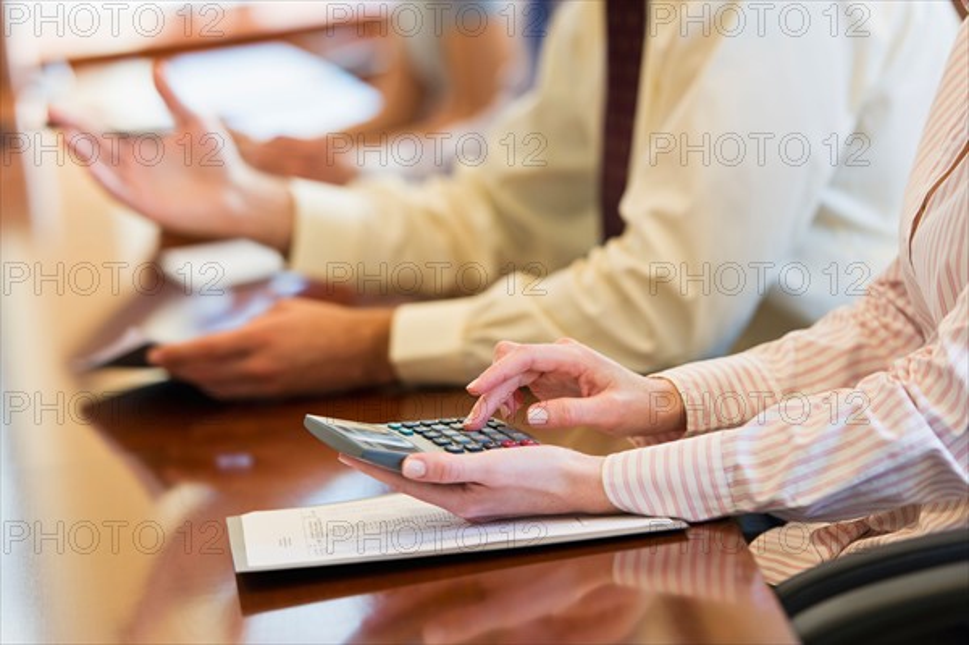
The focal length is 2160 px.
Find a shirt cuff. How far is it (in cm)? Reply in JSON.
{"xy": [674, 479], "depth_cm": 136.2}
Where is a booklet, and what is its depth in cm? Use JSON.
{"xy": [404, 532], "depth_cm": 134.6}
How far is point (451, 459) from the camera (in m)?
1.314
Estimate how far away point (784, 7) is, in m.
1.739
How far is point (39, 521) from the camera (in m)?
1.447
